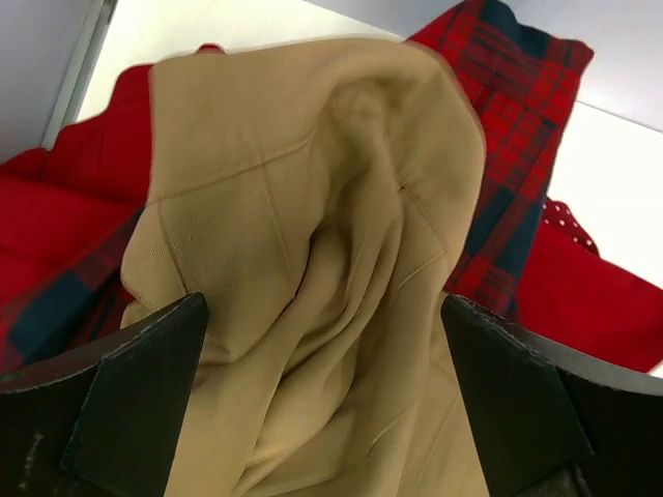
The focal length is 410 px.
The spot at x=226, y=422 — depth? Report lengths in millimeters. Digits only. 150
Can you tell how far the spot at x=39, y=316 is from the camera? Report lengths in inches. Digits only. 8
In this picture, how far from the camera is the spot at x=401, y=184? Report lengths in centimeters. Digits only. 17
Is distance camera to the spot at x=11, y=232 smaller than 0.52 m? yes
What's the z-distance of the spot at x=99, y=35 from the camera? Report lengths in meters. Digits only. 0.35
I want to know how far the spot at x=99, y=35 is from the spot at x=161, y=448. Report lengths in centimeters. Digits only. 38
